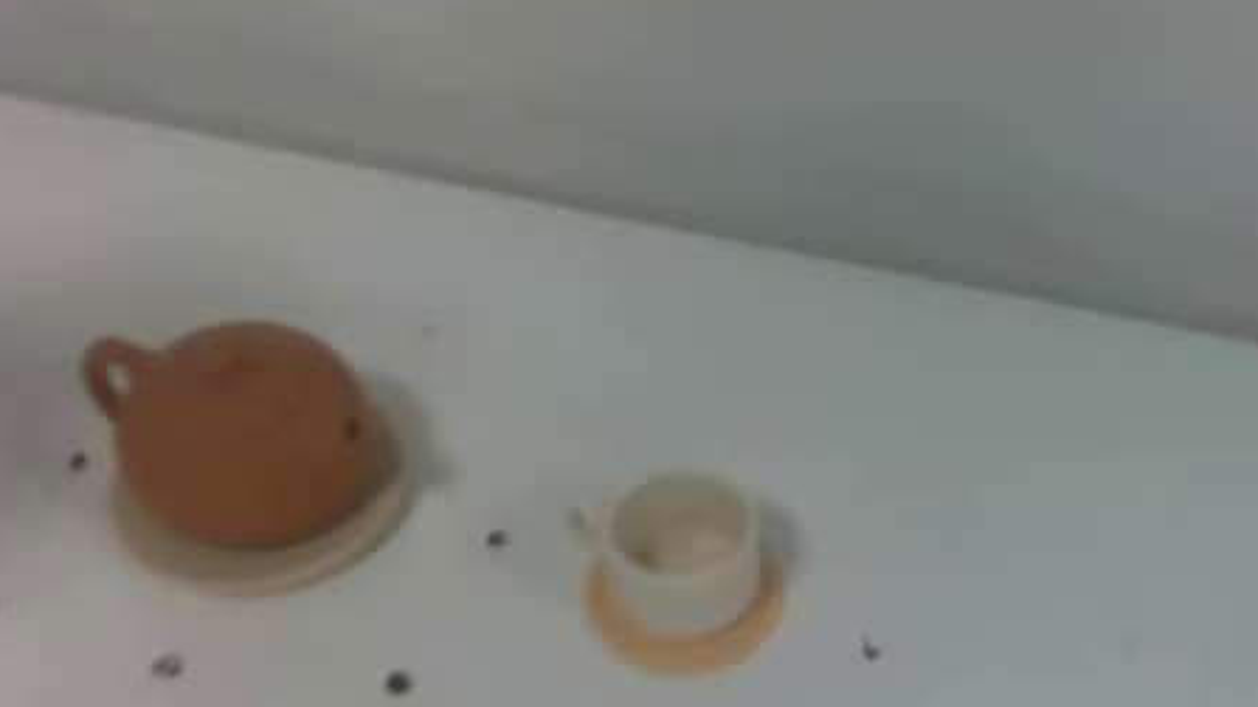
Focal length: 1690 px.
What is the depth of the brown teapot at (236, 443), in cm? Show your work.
Physical size ≈ 8.2 cm
Edge pixels: (222, 324), (249, 548)
Apparent size = √((249 - 222)² + (548 - 324)²) = 226 px
Depth = focal length × physical size / apparent size = 1690 × 8.2 / 226 = 61.3 cm
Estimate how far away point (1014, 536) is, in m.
0.645
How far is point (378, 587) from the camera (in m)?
0.624
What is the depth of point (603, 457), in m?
0.670
